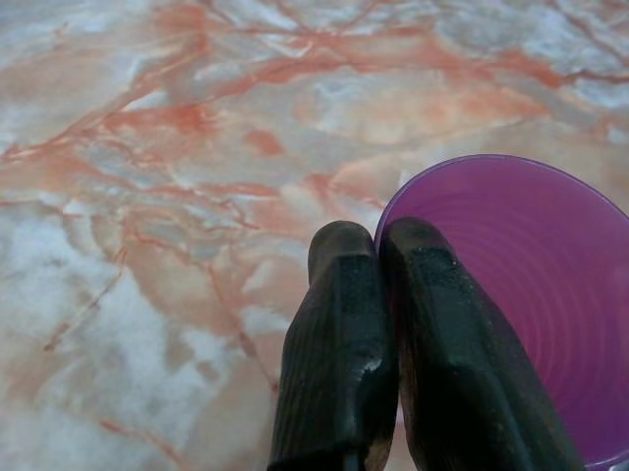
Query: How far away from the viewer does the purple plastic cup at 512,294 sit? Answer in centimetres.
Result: 14 cm
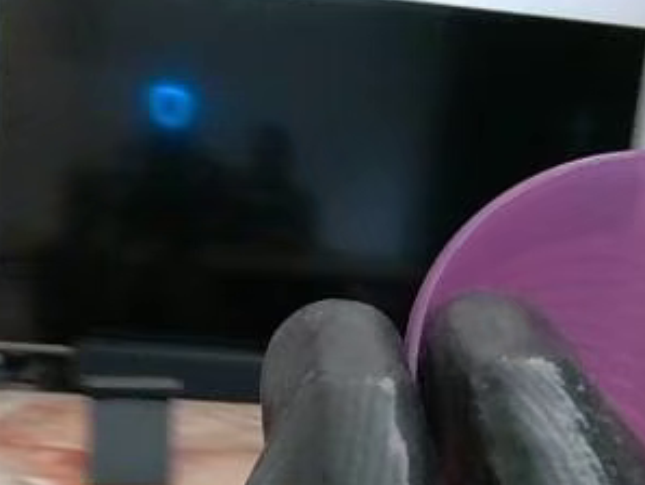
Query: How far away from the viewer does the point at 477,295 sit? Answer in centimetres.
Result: 9 cm
